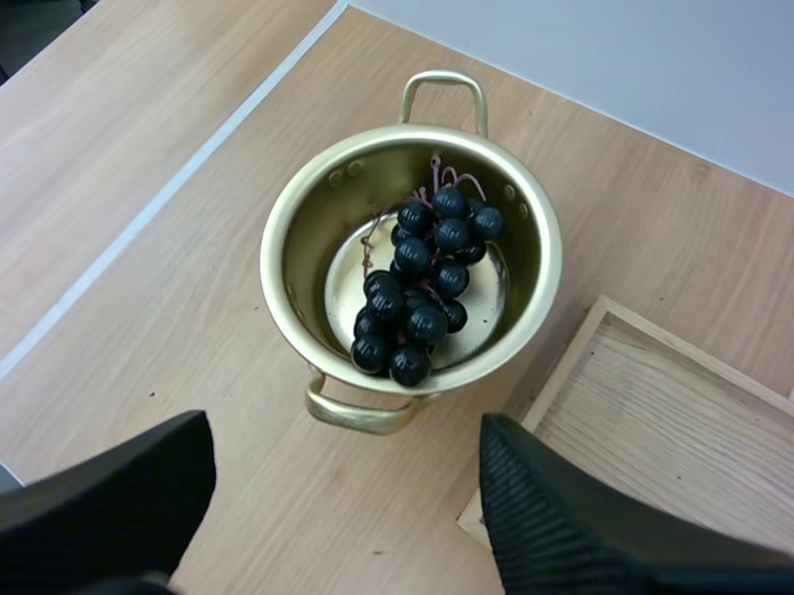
Where along the depth axis is the wooden tray located at 649,414, counting from the camera, in inches? Round it.
=> Somewhere near 11 inches.
Any idea how wide the pot located at 320,217 is, in inches? Round it.
=> Roughly 6 inches.
Distance of the pot located at 320,217 from the lens, in inches? Round it.
=> Approximately 12 inches.
The wooden tray located at 649,414 to the pot located at 320,217, how far, in inches? Round it.
=> That's roughly 9 inches.
